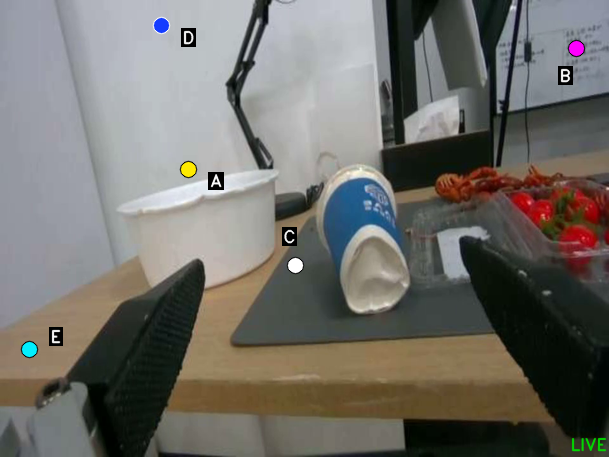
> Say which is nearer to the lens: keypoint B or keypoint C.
Keypoint C
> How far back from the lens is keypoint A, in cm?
95.7 centimeters
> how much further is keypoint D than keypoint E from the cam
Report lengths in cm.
54.6 centimeters
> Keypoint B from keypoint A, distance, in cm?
272.4 centimeters
